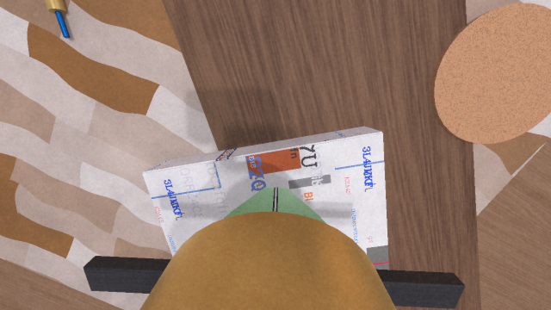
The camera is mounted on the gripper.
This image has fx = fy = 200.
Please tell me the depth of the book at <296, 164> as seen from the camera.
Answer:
roughly 0.151 m
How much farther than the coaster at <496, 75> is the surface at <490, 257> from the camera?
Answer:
roughly 1.105 m
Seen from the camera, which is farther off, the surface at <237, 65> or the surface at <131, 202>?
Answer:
the surface at <131, 202>
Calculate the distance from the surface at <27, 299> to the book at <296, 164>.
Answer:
roughly 2.418 m
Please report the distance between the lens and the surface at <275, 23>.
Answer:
roughly 0.156 m
